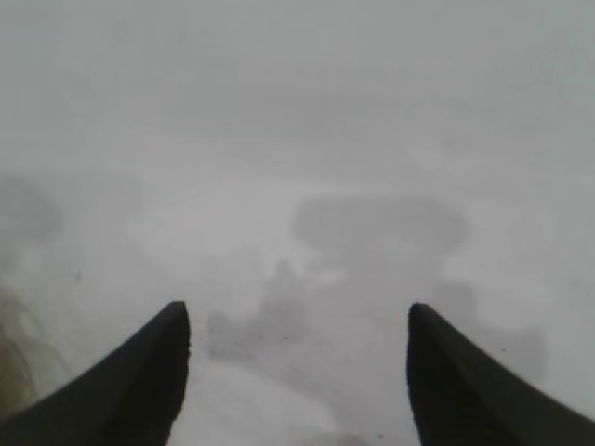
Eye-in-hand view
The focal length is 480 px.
In this image, the depth of pixel (330, 400) is roughly 0.261 meters.
As the crow flies, pixel (166, 162) to pixel (34, 104) is 0.107 meters.
Pixel (26, 224) has a depth from the camera of 0.315 meters.
Looking at pixel (363, 226) and pixel (34, 104), what sits nearer the lens is pixel (363, 226).
